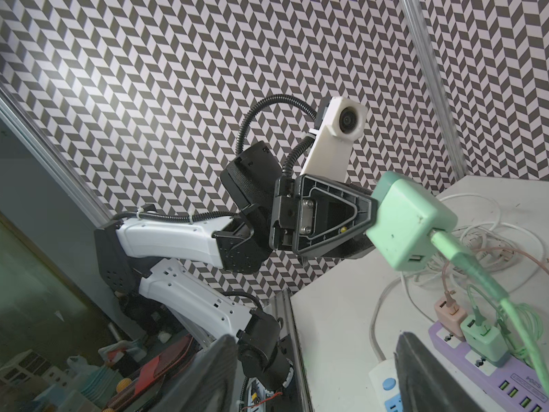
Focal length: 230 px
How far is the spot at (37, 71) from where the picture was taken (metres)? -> 0.621 metres or so.
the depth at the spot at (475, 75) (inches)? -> It's roughly 21.4 inches from the lens.
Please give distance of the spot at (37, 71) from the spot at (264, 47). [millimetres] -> Straight line: 507 millimetres.
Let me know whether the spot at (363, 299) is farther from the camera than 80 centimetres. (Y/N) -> N.
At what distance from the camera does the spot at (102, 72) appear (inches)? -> 24.6 inches.
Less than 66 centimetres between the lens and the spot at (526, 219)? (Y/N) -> Y.
